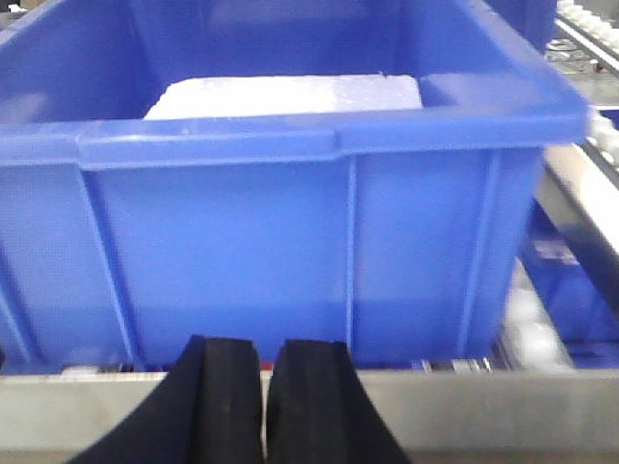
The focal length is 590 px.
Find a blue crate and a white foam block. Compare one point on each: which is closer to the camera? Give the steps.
Blue crate: at (111, 235), depth ≈ 32.4 cm
White foam block: at (363, 92), depth ≈ 53.1 cm
Comparison: 32.4 < 53.1
Closer to the camera: blue crate
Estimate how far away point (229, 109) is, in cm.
50.6
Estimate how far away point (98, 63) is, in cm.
58.4
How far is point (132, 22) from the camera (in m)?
0.70
